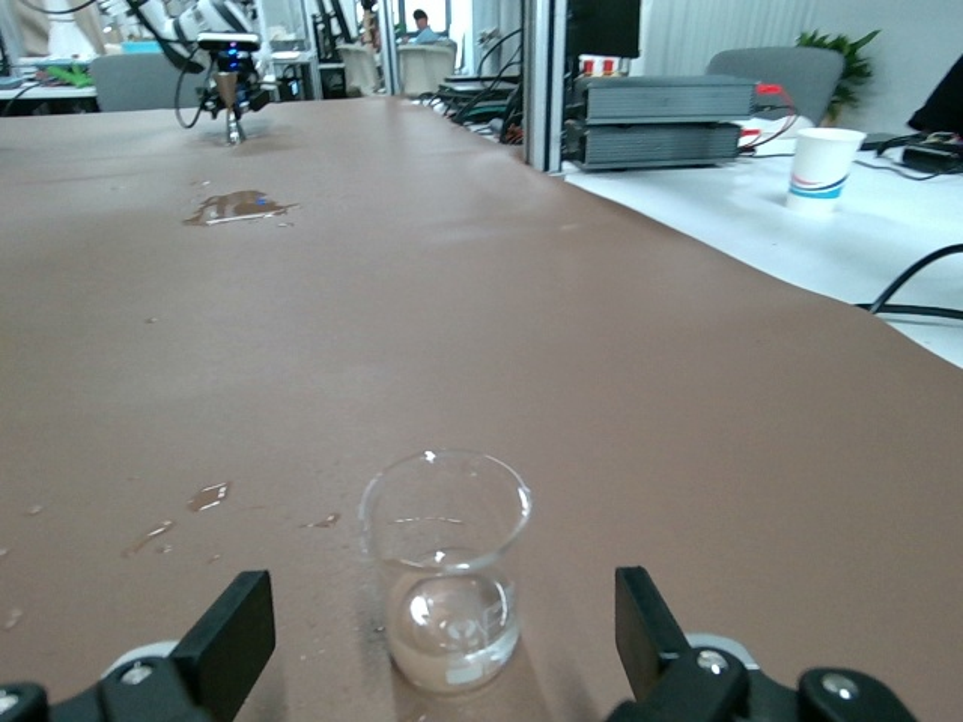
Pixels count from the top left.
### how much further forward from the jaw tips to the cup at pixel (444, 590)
0.044 meters

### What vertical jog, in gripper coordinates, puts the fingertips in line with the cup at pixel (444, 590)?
0.028 meters down

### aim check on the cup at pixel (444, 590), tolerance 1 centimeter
nope

